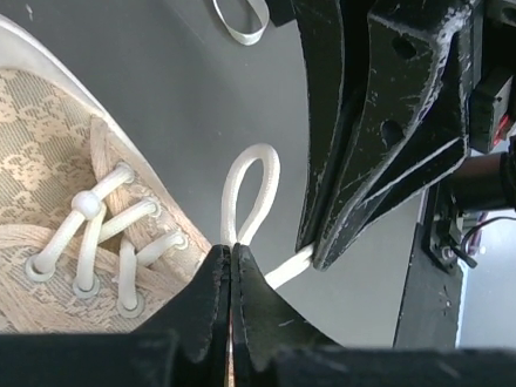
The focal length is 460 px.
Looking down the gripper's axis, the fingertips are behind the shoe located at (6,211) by 1.5 cm.
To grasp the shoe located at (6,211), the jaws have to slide left.
